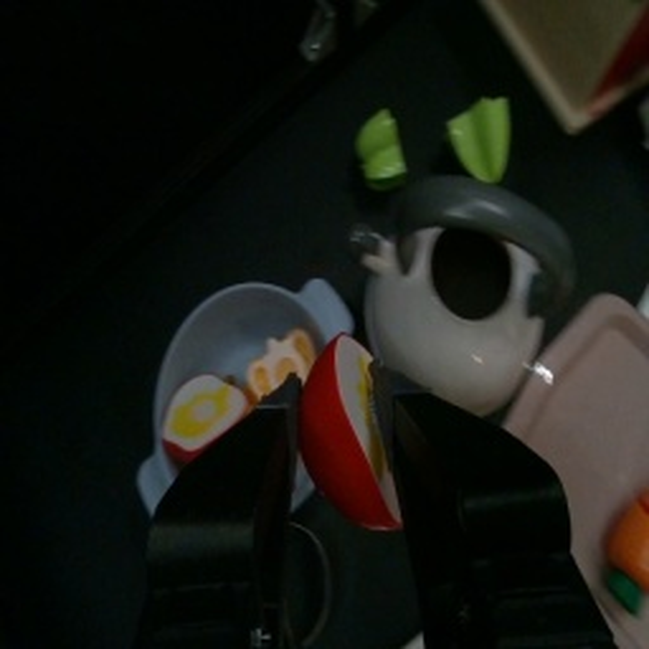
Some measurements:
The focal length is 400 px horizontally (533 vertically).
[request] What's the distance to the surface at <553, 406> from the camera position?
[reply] 300 millimetres
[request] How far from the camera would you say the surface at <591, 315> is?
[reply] 305 millimetres
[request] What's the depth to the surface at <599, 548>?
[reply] 277 millimetres
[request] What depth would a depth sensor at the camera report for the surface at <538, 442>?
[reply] 295 millimetres
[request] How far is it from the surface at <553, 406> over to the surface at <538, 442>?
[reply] 24 millimetres
